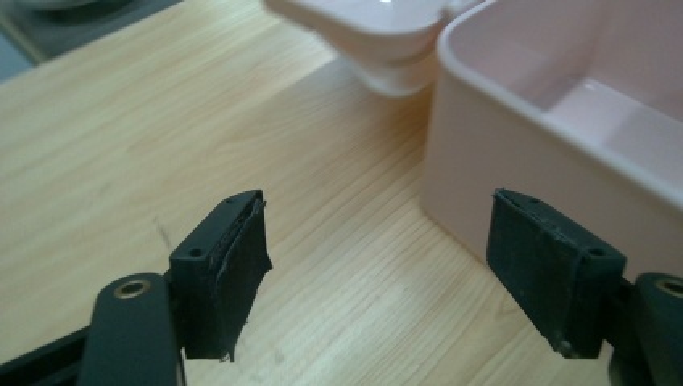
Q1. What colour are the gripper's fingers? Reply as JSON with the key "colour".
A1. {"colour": "black"}

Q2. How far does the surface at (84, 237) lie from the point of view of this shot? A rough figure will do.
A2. ~253 mm

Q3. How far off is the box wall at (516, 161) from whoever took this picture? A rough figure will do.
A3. ~159 mm

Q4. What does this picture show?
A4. It shows a close view of a light wood-grain surface with an open black gripper in front, a pale pink open container on the right, another pink item behind it and something dark in the top left corner.

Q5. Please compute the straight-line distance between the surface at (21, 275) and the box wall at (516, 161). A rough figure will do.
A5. ~320 mm

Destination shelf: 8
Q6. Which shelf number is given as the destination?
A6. The destination is shelf 8.

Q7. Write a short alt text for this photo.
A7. Two black gripper fingers held open above a wooden surface beside pale pink containers.

